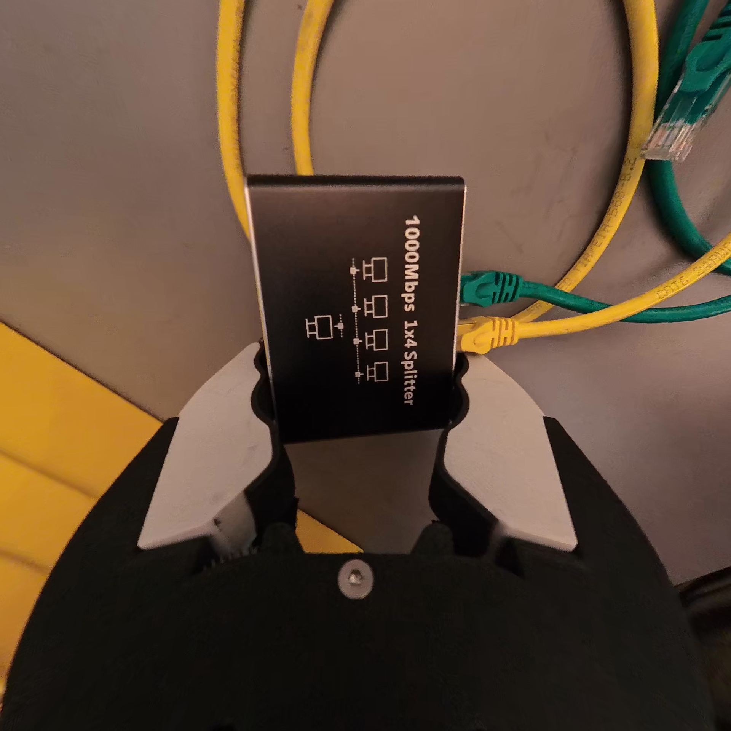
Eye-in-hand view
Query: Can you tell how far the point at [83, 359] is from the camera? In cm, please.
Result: 14 centimeters or so.
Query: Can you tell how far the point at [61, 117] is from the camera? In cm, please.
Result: 10 centimeters or so.
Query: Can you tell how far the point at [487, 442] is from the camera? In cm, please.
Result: 8 centimeters or so.
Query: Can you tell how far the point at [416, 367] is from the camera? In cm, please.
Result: 10 centimeters or so.
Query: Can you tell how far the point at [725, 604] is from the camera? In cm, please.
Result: 29 centimeters or so.
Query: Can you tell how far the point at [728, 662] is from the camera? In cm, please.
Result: 27 centimeters or so.
